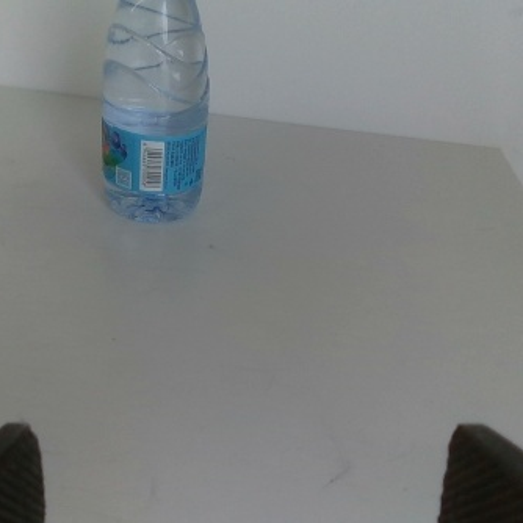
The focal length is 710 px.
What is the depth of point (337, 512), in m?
0.277
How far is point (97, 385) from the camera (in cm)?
32.6
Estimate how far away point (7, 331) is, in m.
0.353
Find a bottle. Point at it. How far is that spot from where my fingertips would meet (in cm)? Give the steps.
Where the fingertips would meet: at (243, 476), depth ≈ 11.9 cm
Bottle: at (155, 80), depth ≈ 39.6 cm
Ahead = object depth − fingertip depth = 39.6 − 11.9 = 27.7 cm
Right of the fingertips ≈ -3.2 cm
Down from the fingertips ≈ -14.7 cm
Straight-line distance = √(ahead² + right² + down²) = √(27.7² + (-3.2)² + (-14.7)²) = 31.5 cm
